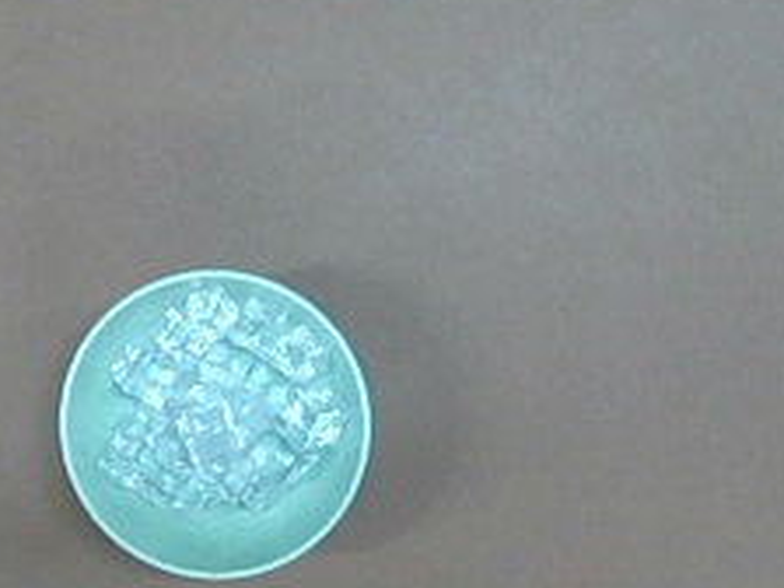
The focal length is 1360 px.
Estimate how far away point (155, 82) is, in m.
0.616
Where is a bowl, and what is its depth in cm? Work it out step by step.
Pixel: (190, 544)
Opposite edges: (61, 425), (369, 425)
Size in the image = 369 − 61 = 308 px
Actual size ≈ 13.5 cm
Depth = focal length × actual size ÷ size in the image = 1360 × 13.5 ÷ 308 = 59.6 cm
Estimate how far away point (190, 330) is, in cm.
59.7
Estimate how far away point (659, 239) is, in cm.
61.9
